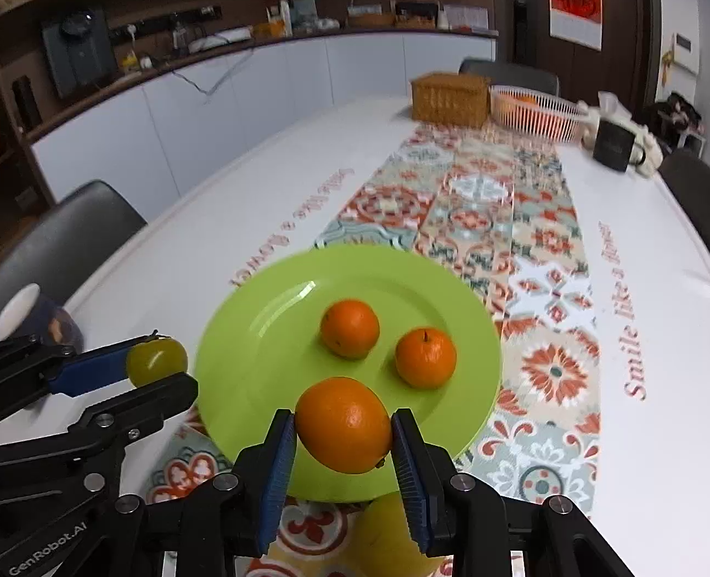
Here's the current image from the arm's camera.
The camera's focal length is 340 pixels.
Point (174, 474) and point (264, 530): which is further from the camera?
Point (174, 474).
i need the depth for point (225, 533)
About 0.054 m.
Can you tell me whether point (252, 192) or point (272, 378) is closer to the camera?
Point (272, 378).
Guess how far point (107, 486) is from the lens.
About 0.066 m.
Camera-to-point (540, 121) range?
About 0.589 m.
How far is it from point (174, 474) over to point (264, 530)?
About 0.178 m.
